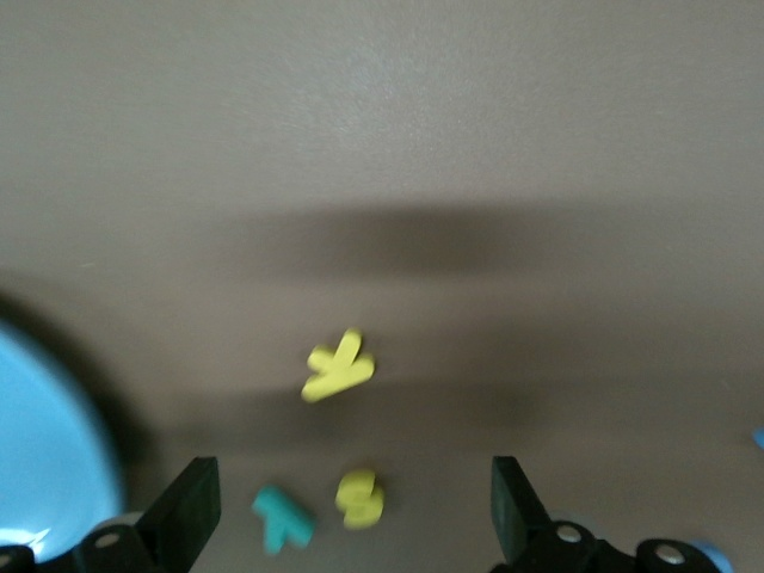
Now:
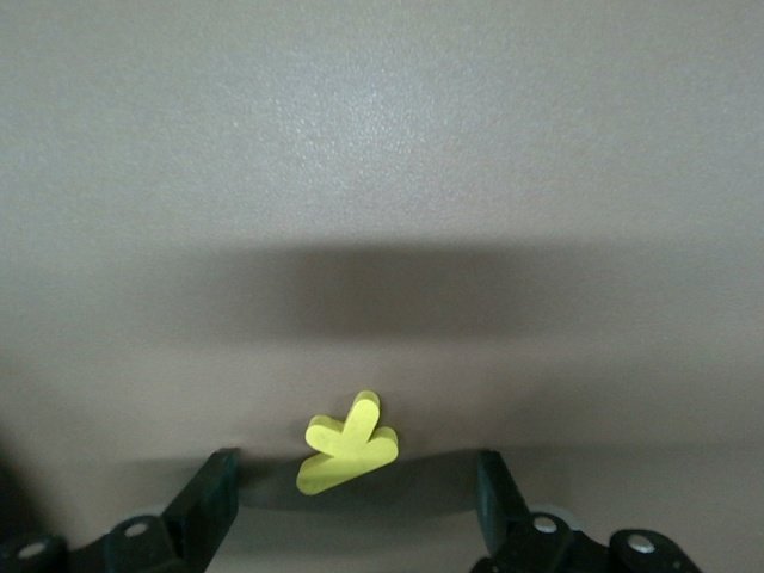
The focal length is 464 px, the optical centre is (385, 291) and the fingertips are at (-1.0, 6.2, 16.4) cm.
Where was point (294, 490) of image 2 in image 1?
[299, 398]
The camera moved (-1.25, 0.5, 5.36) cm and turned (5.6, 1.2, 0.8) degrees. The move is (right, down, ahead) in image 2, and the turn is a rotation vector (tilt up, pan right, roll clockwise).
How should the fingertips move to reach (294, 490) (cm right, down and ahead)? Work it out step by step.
Match in image 1: (299, 398)
Lens distortion: small
Without the rotation = (299, 398) rotated by (-5.6, -1.2, -0.8) degrees = (288, 449)
Disparity in y = 449 − 490 = -41 px
Pixels from centre = 449 − 291 = 158 px
Depth = (focal length × move down − pixels from centre × move ahead) ÷ disparity = (464 × 0.5 − 158 × 5.36) ÷ (-41) = (232 − 846.88) ÷ (-41) = -614.88 ÷ (-41) = 15.0 cm
Right of the camera = (x − centre x) × depth ÷ focal length = (294 − 385) × 15.0 ÷ 464 = -2.9 cm
Down from the camera = (y − centre y) × depth ÷ focal length = (490 − 291) × 15.0 ÷ 464 = 6.4 cm
From the fingertips = (right, down, depth) − fingertips = (-2.9, 6.4, 15.0) − (-1.0, 6.2, 16.4) = (-1.9, 0.2, -1.4) cm
Between the fingers? yes
